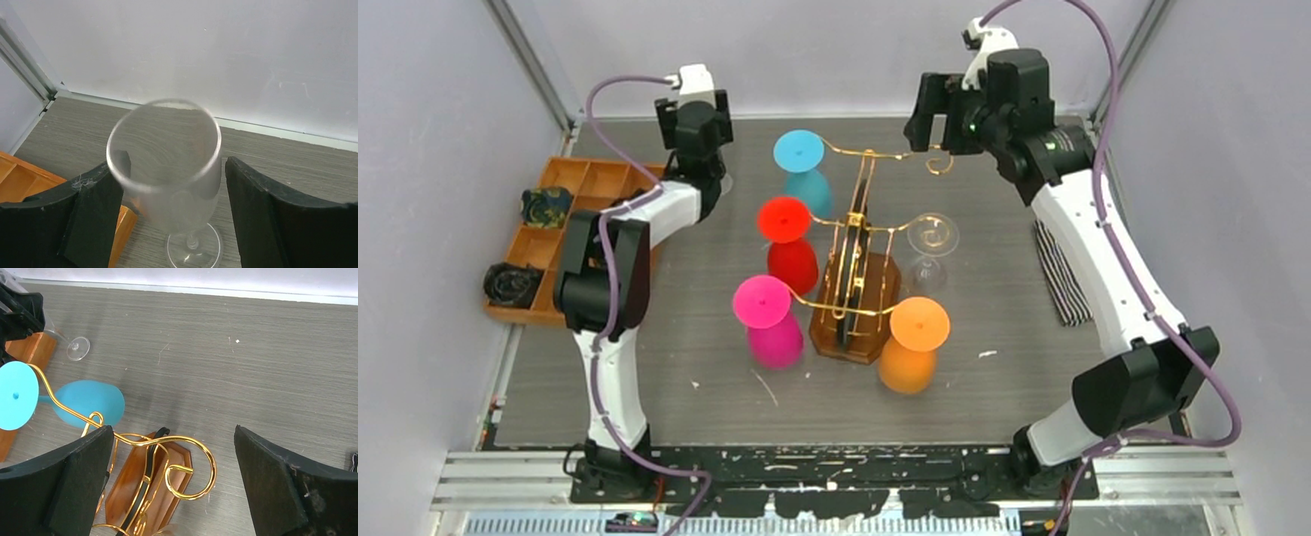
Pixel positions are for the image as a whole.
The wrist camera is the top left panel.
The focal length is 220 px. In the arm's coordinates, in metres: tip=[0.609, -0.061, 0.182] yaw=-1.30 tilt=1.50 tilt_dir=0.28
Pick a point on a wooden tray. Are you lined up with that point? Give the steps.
Wooden tray: pixel (22, 181)
Where the gripper would land if it went straight down: (183, 220)
Offset right in the image ≈ -0.223 m
Offset up in the image ≈ 0.047 m
Image right, in the arm's axes = (cos(yaw), sin(yaw)) = (cos(-1.30), sin(-1.30)) = (0.267, -0.964)
Image up, in the arm's axes = (-sin(yaw), cos(yaw)) = (0.964, 0.267)
Move = offset right × image right + offset up × image up = -0.223 × (0.267, -0.964) + 0.047 × (0.964, 0.267) = (-0.014, 0.228) m
Goal = tip + move = (0.609, -0.061) + (-0.014, 0.228) = (0.595, 0.167) m
Distance to move = √((-0.014)² + 0.228²) = 0.228 m
Lined up (within 0.02 m)? 0.228 ≥ 0.02, so no
